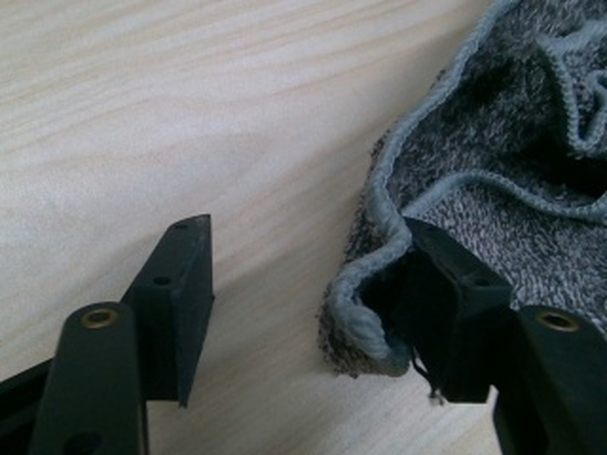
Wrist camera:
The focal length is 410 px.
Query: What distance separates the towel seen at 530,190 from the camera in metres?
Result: 0.135 m.
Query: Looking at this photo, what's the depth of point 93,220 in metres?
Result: 0.109 m.
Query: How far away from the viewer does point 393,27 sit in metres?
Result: 0.163 m.
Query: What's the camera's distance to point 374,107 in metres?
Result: 0.148 m.
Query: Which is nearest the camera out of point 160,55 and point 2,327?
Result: Point 2,327.
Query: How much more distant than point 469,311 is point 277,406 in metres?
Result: 0.036 m.
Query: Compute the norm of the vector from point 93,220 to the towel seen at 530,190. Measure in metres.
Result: 0.131 m.
